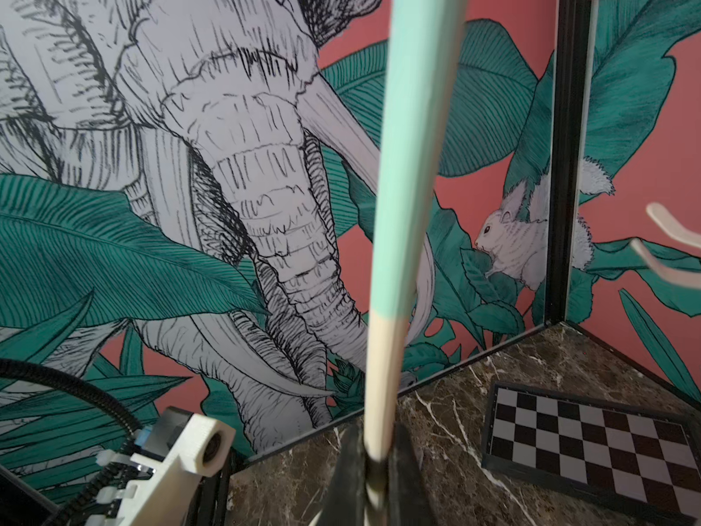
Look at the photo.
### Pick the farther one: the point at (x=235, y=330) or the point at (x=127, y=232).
the point at (x=235, y=330)

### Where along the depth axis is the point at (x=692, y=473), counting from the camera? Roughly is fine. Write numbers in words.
twelve inches

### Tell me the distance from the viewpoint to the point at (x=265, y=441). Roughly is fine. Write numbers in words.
twenty-three inches

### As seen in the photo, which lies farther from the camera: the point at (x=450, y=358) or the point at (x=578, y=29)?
the point at (x=450, y=358)

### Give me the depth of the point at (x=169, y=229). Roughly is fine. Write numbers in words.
sixteen inches

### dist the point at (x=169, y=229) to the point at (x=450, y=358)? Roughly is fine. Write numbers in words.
twenty-two inches

